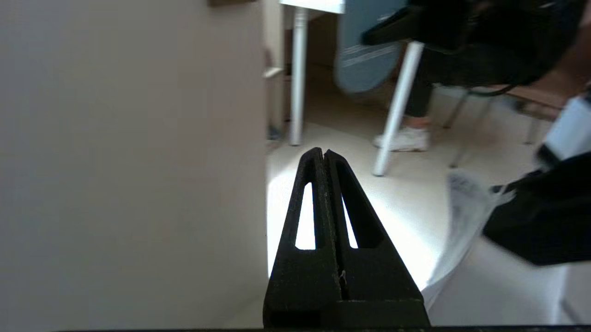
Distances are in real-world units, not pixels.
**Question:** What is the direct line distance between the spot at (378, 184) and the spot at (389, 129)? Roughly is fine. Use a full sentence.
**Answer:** distance from the spot at (378, 184) to the spot at (389, 129) is roughly 1 foot

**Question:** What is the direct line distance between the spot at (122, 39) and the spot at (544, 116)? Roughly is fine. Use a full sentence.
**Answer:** distance from the spot at (122, 39) to the spot at (544, 116) is roughly 7 feet

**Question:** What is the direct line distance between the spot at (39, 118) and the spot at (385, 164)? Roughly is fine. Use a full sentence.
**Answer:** distance from the spot at (39, 118) to the spot at (385, 164) is roughly 4 feet

